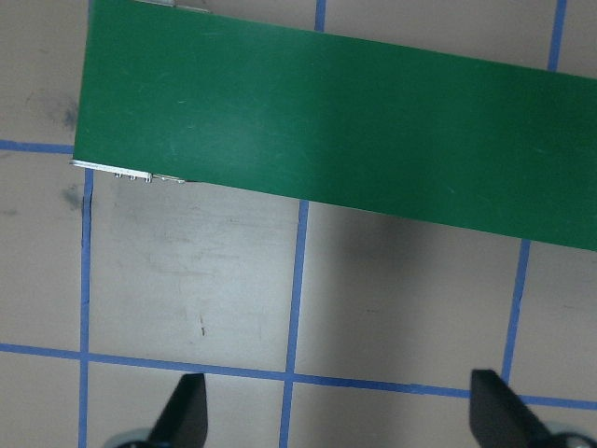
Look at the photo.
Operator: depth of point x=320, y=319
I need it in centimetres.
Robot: 48.8
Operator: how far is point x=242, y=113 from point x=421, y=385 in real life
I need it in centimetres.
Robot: 35.6
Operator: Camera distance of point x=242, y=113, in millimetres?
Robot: 396
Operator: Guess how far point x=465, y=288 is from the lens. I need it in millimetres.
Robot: 477
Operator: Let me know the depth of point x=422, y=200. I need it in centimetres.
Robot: 39.6
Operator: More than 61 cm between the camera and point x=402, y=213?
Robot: no
